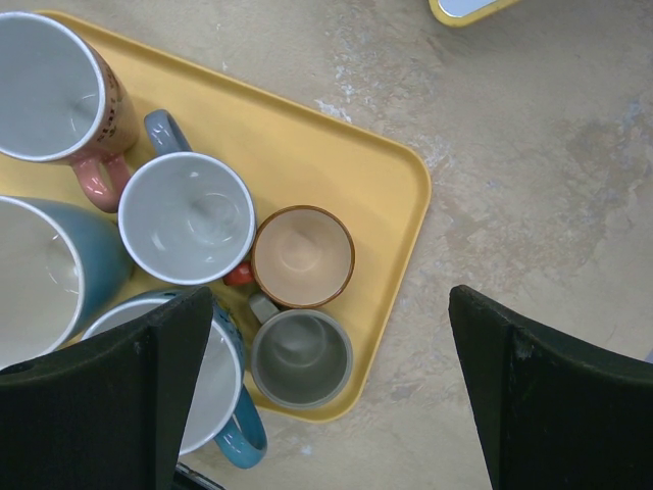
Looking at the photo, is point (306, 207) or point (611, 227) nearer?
point (306, 207)

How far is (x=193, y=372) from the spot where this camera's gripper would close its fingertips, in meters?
0.054

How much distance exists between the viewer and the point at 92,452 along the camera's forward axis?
7.6 cm

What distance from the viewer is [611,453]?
0.065 m

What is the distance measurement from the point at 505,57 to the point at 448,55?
4.8 centimetres

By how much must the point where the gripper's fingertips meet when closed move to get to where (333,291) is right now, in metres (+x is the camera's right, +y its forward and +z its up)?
(0.001, 0.108, -0.011)

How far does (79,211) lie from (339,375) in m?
0.185

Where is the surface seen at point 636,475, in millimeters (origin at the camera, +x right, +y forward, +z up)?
(48, 63, -36)

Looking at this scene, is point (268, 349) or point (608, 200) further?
point (608, 200)

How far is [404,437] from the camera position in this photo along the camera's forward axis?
13.13 inches

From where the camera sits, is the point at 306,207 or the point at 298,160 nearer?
the point at 306,207

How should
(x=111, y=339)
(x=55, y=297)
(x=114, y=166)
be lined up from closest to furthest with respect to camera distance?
(x=111, y=339)
(x=114, y=166)
(x=55, y=297)

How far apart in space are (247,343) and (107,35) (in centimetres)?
23.4

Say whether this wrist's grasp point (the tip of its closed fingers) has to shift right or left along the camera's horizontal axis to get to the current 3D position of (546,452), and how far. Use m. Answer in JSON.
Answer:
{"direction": "right", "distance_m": 0.046}

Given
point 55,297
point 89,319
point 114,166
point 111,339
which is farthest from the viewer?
point 55,297

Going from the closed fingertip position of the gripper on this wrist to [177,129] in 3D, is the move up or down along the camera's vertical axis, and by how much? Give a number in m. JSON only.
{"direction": "up", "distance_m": 0.087}

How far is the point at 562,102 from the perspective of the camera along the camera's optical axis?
0.323 meters

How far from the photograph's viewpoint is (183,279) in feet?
0.688

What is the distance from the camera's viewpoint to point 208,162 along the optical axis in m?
0.207

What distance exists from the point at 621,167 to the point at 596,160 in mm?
25

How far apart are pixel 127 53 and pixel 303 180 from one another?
14.9 centimetres

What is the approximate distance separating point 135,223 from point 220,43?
0.155m

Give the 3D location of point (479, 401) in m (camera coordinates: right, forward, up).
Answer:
(0.044, 0.121, -0.046)

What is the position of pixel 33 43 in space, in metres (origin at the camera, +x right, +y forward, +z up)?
(-0.151, 0.200, 0.104)

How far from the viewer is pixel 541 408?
85 millimetres

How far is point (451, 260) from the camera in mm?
323

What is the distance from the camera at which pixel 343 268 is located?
263mm
